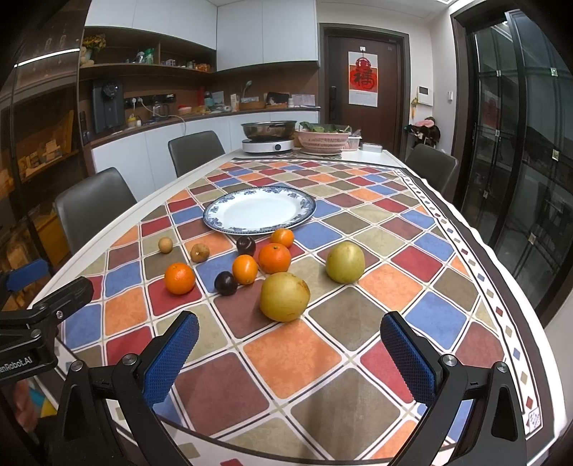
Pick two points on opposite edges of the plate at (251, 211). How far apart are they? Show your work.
Actual size: about 21.6 cm
Opposite edges: (203, 216), (315, 205)
Size in pixels = sqrt((315 - 203)^2 + (216 - 205)^2) = 113 px
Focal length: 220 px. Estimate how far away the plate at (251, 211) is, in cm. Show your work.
Depth = focal length * actual size / size in pixels = 220 * 21.6 / 113 = 42.1 cm
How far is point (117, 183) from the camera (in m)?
0.727
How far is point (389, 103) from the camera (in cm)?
190.6
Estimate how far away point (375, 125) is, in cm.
209.5
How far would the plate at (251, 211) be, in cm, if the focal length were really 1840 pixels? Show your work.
Depth = focal length * actual size / size in pixels = 1840 * 21.6 / 113 = 351.7 cm
